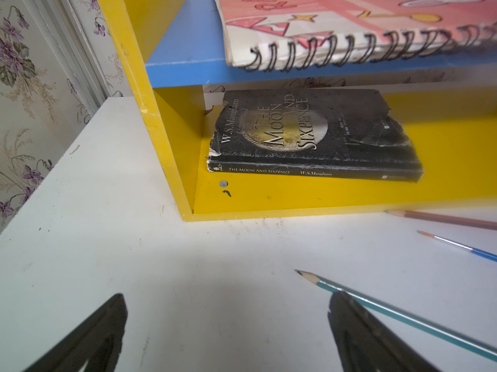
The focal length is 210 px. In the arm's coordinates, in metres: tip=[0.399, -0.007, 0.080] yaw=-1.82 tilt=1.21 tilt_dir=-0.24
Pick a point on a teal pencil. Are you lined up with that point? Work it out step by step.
Teal pencil: at (420, 321)
Going straight down, the gripper lands at: (235, 334)
Gap right in the picture: about 0.133 m
Gap up in the picture: about 0.004 m
Picture right, in the arm's axes = (cos(yaw), sin(yaw)) = (cos(-1.82), sin(-1.82)) = (-0.247, -0.969)
Picture up, in the arm's axes = (-sin(yaw), cos(yaw)) = (0.969, -0.247)
Move = gap right * picture right + gap up * picture up = 0.133 * (-0.247, -0.969) + 0.004 * (0.969, -0.247) = (-0.029, -0.130) m
Goal = tip + move = (0.399, -0.007) + (-0.029, -0.130) = (0.370, -0.137) m
Distance to move = sqrt((-0.029)^2 + (-0.130)^2) = 0.133 m
Lined up (within 0.02 m)? 0.133 >= 0.02, so no
